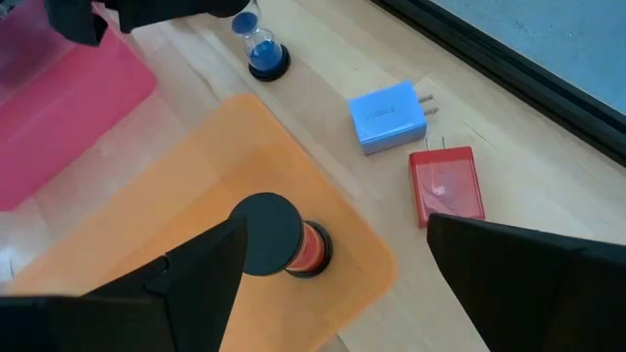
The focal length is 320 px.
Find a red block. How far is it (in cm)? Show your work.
Position in the image: (446, 190)
Endpoints: (414, 190), (478, 181)
Size in the image = √((478 − 414)² + (190 − 181)²) = 65 px
Physical size ≈ 4.5 cm
Distance from the camera = focal length × physical size / size in the image = 320 × 4.5 / 65 = 22.2 cm
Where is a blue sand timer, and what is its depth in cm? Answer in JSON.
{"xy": [268, 53], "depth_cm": 32.0}
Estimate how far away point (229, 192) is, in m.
0.305
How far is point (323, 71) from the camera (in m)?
0.325
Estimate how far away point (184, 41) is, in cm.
39.1
